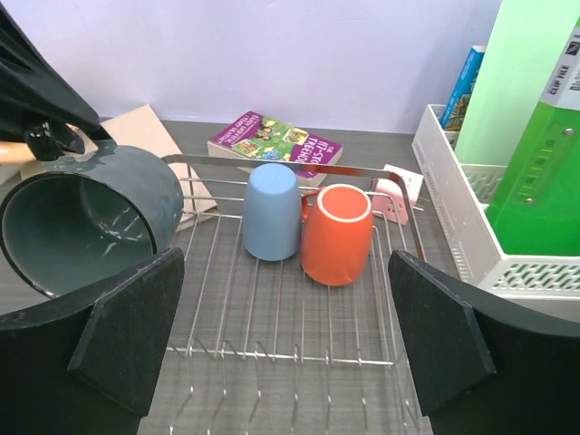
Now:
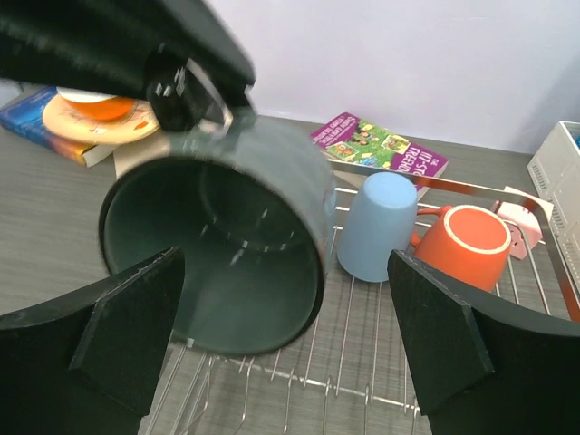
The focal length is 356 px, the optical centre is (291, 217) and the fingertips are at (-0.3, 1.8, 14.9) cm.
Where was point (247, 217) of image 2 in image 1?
[118, 214]
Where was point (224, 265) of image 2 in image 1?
[102, 255]
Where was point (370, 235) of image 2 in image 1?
[261, 219]
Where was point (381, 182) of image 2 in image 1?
[264, 173]
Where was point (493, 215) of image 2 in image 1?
[359, 190]
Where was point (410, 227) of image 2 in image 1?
[295, 207]
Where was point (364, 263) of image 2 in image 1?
[263, 244]
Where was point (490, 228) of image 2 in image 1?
[354, 201]
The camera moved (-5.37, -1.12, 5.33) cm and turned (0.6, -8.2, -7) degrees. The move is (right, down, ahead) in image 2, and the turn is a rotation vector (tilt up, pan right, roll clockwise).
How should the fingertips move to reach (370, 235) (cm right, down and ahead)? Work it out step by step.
Match in image 1: (261, 219)
Lens distortion: small
With the camera's turn undone = (261, 219) rotated by (-0.6, 8.2, 7) degrees = (312, 222)
Shift in x = 312 - 370 = -58 px
Pixels from centre = 312 - 291 = 21 px
Depth = (focal length * move right - pixels from centre * move ahead) / shift = (356 * (-5.37) - 21 * 5.33) / (-58) = (-1911.72 - 111.93) / (-58) = -2023.65 / (-58) = 34.9 cm
Right of the camera = (x - centre x) * depth / focal length = (370 - 291) * 34.9 / 356 = 7.7 cm
Down from the camera = (y - centre y) * depth / focal length = (235 - 217) * 34.9 / 356 = 1.8 cm
From the fingertips = (right, down, depth) - fingertips = (7.7, 1.8, 34.9) - (-0.3, 1.8, 14.9) = (8.0, 0.0, 20.0) cm
Would the fingertips close on that exact spot? no
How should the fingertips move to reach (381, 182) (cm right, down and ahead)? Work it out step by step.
Match in image 1: (264, 173)
Lens distortion: small
With the camera's turn undone = (264, 173) rotated by (-0.6, 8.2, 7) degrees = (320, 177)
Shift in x = 320 - 381 = -61 px
Pixels from centre = 320 - 291 = 29 px
Depth = (focal length * move right - pixels from centre * move ahead) / shift = (356 * (-5.37) - 29 * 5.33) / (-61) = (-1911.72 - 154.57) / (-61) = -2066.29 / (-61) = 33.9 cm
Right of the camera = (x - centre x) * depth / focal length = (381 - 291) * 33.9 / 356 = 8.6 cm
Down from the camera = (y - centre y) * depth / focal length = (182 - 217) * 33.9 / 356 = -3.3 cm
From the fingertips = (right, down, depth) - fingertips = (8.6, -3.3, 33.9) - (-0.3, 1.8, 14.9) = (8.9, -5.1, 19.0) cm
Would the fingertips close on that exact spot? no
